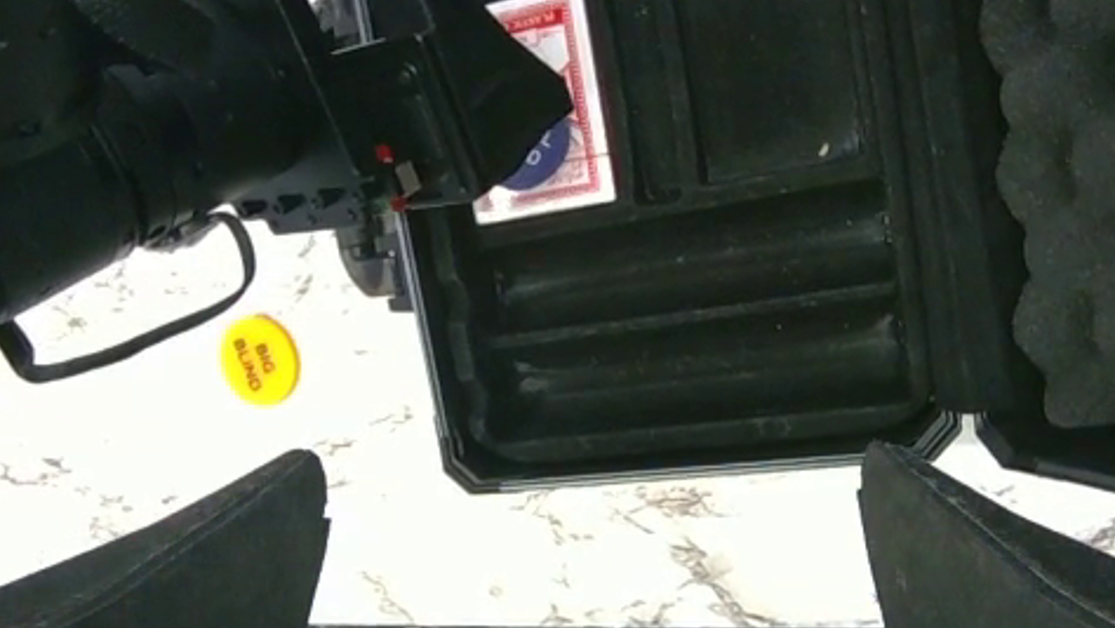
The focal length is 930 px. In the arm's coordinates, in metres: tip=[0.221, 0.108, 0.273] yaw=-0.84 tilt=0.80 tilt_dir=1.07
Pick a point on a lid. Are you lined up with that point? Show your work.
Lid: pixel (895, 172)
Spot straight below the gripper: (810, 323)
Error right in the picture ~ 0.034 m
Error up in the picture ~ 0.058 m
Picture right, in the arm's axes = (cos(yaw), sin(yaw)) = (cos(-0.84), sin(-0.84)) = (0.667, -0.745)
Picture up, in the arm's axes = (-sin(yaw), cos(yaw)) = (0.745, 0.667)
Move = error right * picture right + error up * picture up = 0.034 * (0.667, -0.745) + 0.058 * (0.745, 0.667) = (0.066, 0.013) m
New position = tip + move = (0.221, 0.108) + (0.066, 0.013) = (0.287, 0.121) m
Distance to move = sqrt(0.066**2 + 0.013**2) = 0.067 m
Lined up (within 0.02 m)? 0.067 >= 0.02, so no
